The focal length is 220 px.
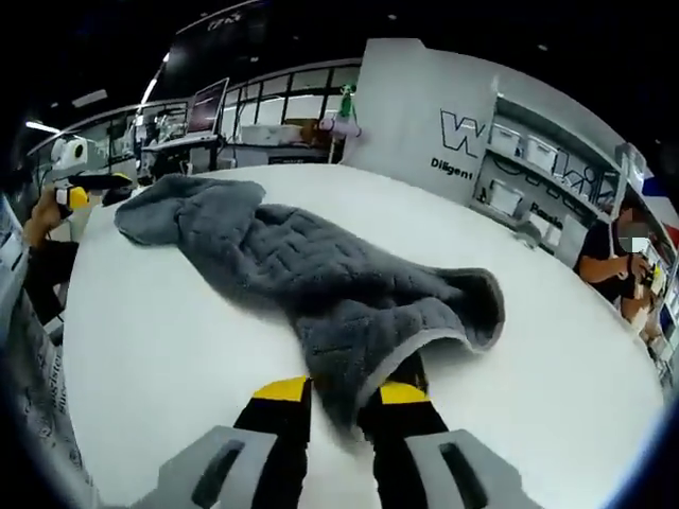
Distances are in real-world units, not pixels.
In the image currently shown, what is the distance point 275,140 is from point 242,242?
2.39 metres

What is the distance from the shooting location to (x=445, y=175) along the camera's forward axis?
2.21 metres

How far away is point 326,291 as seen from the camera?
160 millimetres

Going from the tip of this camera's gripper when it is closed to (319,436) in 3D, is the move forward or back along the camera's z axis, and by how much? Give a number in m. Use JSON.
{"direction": "back", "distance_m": 0.029}

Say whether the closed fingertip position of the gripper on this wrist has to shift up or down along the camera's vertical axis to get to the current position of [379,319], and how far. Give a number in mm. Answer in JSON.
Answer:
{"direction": "up", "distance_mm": 30}

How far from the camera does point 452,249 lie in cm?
36.7

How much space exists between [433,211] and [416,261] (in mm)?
388

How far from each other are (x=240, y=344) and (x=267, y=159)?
2.29m

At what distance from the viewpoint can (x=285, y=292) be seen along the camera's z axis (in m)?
0.17

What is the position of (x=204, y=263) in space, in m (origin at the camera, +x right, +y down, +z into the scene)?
(-0.140, -0.010, 0.199)

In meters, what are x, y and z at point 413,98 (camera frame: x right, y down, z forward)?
(0.843, -2.044, 1.917)

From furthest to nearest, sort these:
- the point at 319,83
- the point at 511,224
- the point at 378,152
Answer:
the point at 319,83
the point at 378,152
the point at 511,224

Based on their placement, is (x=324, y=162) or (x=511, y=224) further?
(x=324, y=162)

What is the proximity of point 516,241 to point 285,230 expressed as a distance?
2.613ft

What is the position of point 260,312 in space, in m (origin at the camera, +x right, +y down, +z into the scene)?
(-0.065, 0.032, 0.170)

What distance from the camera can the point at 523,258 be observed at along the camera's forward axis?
464 mm

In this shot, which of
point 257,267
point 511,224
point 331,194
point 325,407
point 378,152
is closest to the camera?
point 325,407

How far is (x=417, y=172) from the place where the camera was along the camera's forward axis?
7.697 feet

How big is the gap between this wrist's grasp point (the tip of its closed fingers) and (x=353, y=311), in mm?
37

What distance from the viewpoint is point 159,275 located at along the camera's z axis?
17.5 centimetres

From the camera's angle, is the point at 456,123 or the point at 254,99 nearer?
the point at 456,123

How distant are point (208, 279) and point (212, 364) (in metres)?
0.10

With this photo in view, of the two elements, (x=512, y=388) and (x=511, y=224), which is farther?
(x=511, y=224)

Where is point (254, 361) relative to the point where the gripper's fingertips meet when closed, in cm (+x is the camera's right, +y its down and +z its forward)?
(-6.9, 0.3, 0.4)

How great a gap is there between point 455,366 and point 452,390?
25 mm

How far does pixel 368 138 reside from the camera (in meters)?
2.36

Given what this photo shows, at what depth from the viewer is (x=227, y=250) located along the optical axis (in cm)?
18.8
